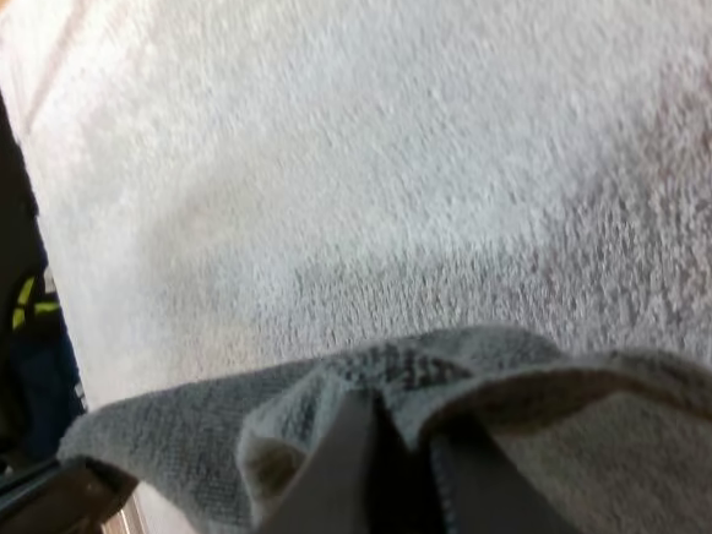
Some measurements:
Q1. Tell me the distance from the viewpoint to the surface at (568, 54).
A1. 21.9 centimetres

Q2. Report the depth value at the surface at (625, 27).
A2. 20.4 centimetres

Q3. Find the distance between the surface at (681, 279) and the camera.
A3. 20.9 centimetres

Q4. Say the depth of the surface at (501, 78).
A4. 23.9 centimetres

